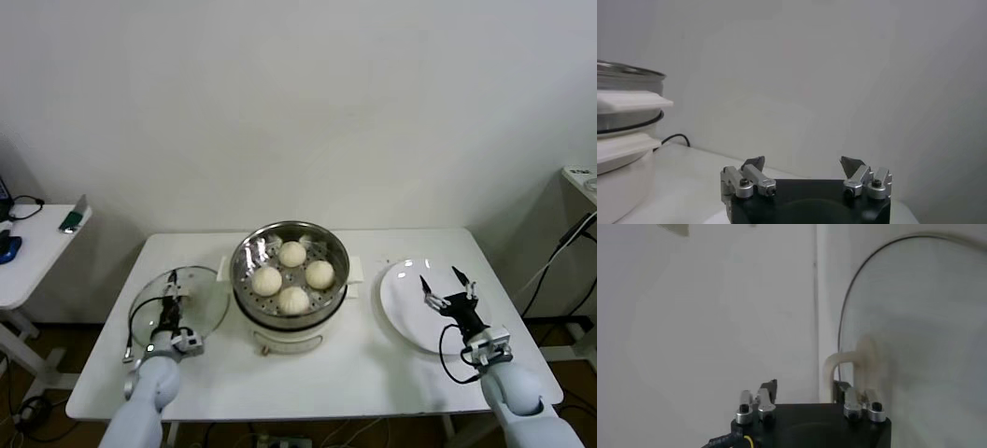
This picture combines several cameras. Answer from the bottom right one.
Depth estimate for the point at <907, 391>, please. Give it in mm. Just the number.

180

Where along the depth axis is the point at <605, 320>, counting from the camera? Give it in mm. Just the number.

438

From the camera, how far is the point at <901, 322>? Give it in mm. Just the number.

180

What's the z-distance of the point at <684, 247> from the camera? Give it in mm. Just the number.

419

